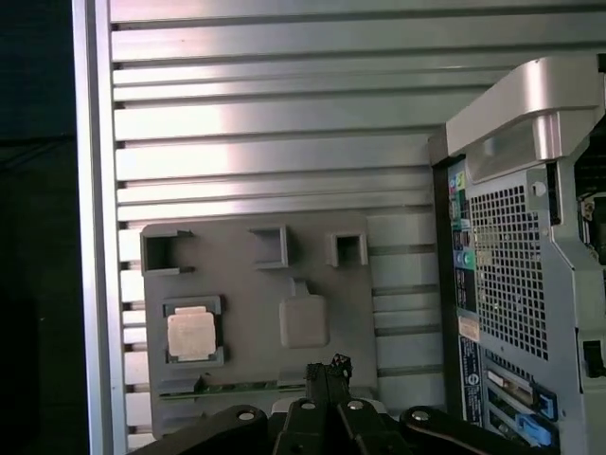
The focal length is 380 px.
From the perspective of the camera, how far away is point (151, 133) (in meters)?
0.37

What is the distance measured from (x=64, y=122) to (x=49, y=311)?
606mm

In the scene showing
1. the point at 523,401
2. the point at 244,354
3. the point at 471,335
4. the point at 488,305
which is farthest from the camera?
the point at 244,354

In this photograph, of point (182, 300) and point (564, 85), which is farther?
point (182, 300)

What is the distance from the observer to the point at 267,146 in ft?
1.22

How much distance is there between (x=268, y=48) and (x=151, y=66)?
0.12 metres

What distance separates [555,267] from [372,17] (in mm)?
298

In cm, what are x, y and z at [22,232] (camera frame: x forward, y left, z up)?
(118.3, 89.2, 0.0)

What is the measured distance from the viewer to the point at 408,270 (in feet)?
1.22

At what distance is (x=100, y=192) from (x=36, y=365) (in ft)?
3.67

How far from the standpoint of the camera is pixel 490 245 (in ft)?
0.94

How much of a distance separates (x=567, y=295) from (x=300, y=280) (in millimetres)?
210

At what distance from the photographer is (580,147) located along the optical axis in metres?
0.22

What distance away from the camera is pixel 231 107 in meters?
0.37

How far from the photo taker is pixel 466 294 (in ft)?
1.09

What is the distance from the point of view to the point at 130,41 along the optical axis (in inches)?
14.68

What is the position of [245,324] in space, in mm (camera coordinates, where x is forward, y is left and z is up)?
(360, 54, -88)

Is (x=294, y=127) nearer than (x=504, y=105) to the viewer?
No

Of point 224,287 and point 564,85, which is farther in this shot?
point 224,287

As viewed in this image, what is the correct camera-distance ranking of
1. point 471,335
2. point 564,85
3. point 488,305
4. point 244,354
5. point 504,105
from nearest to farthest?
point 564,85, point 504,105, point 488,305, point 471,335, point 244,354

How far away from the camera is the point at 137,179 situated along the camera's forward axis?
369 millimetres

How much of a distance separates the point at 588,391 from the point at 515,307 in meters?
0.07

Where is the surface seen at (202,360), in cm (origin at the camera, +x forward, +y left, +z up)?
(34.8, 9.3, -11.9)
